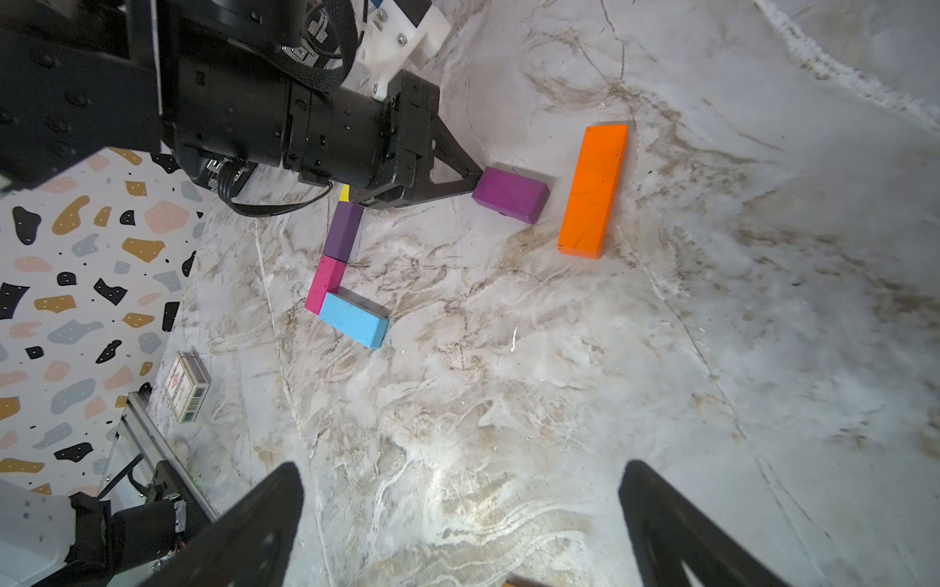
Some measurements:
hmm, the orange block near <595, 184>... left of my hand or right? Right.
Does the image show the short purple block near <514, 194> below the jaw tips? No.
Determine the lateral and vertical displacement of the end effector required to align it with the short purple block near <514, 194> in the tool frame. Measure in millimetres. Right: 38 millimetres, up: 35 millimetres.
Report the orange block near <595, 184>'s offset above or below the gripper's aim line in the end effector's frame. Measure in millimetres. Up: 47 millimetres.
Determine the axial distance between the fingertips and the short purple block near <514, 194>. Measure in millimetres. 204 millimetres.
